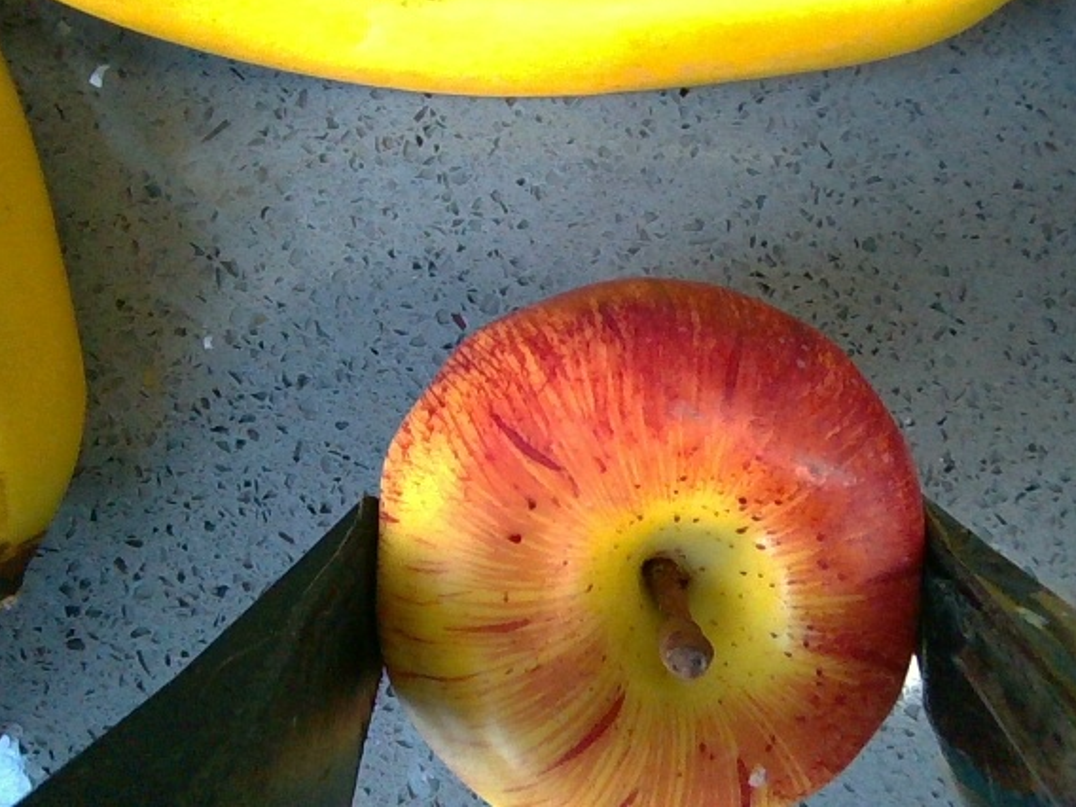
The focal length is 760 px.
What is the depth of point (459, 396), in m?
0.084
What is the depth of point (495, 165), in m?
0.151
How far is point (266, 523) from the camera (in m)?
0.137
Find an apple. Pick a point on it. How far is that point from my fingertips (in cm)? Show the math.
Where the fingertips would meet: pixel (632, 522), depth ≈ 10.2 cm
Apple: pixel (650, 518), depth ≈ 8.1 cm
Forward = object depth − fingertip depth = 8.1 − 10.2 = -2.1 cm
Right of the fingertips ≈ 0.0 cm
Down from the fingertips ≈ -0.5 cm
Distance = √(forward² + right² + down²) = √((-2.1)² + 0.0² + (-0.5)²) = 2.2 cm
